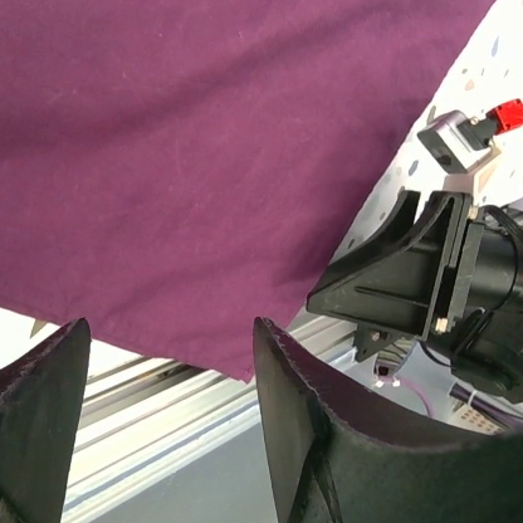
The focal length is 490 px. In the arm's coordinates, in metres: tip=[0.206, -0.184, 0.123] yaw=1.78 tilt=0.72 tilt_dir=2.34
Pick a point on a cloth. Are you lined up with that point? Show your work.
Cloth: pixel (136, 135)
Going straight down, the gripper lands at: (35, 204)
Error right in the image ≈ 0.054 m
Error up in the image ≈ 0.024 m
Image right, in the arm's axes = (cos(yaw), sin(yaw)) = (cos(1.78), sin(1.78)) = (-0.208, 0.978)
Image up, in the arm's axes = (-sin(yaw), cos(yaw)) = (-0.978, -0.208)
Move = error right * image right + error up * image up = 0.054 * (-0.208, 0.978) + 0.024 * (-0.978, -0.208) = (-0.035, 0.048) m
Target = tip + move = (0.206, -0.184) + (-0.035, 0.048) = (0.171, -0.136) m
Length of the move = sqrt((-0.035)^2 + 0.048^2) = 0.059 m
Lined up (within 0.02 m)? 0.059 >= 0.02, so no
